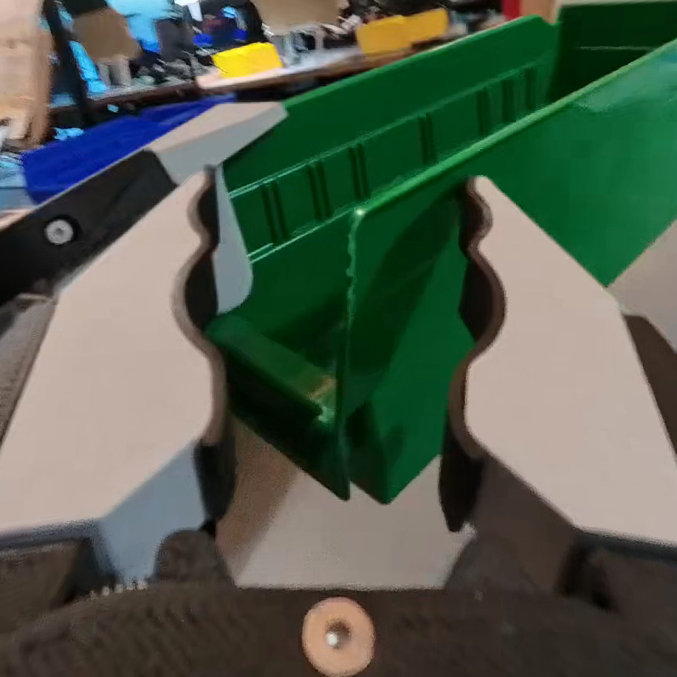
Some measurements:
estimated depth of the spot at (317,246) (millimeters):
231
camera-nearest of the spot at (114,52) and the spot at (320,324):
spot at (320,324)
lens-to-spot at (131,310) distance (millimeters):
91
